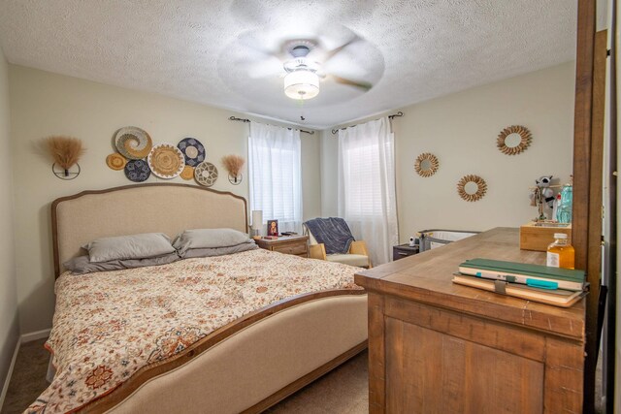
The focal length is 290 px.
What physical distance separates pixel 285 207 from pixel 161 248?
7.00ft

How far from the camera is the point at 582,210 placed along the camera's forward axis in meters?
0.74

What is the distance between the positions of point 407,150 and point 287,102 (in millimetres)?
1787

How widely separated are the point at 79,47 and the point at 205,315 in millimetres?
2421

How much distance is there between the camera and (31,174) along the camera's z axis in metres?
2.65

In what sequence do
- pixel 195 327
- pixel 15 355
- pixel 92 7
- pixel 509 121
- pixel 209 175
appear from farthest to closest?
pixel 209 175, pixel 509 121, pixel 15 355, pixel 92 7, pixel 195 327

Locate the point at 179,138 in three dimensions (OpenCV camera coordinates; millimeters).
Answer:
(-1611, -850, 3543)

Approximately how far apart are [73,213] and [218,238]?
4.47 ft

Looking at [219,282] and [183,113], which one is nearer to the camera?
[219,282]

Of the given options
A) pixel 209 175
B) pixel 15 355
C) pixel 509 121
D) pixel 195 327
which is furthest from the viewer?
pixel 209 175

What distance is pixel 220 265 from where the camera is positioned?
2.68 m

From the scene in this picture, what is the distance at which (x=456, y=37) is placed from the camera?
2.26m

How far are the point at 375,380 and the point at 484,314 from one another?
0.41 m

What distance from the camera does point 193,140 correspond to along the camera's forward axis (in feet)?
11.9

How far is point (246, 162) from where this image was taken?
4164mm

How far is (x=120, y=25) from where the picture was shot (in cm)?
205

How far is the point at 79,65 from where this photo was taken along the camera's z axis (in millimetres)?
2613

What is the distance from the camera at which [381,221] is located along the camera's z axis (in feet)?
14.2

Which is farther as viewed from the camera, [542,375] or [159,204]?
[159,204]

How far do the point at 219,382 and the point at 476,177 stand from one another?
3.37 meters

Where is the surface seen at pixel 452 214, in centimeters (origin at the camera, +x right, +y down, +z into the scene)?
(180, 10, 364)

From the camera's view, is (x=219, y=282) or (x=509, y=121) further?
(x=509, y=121)

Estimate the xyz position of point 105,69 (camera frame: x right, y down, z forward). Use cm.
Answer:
(-193, -129, 269)
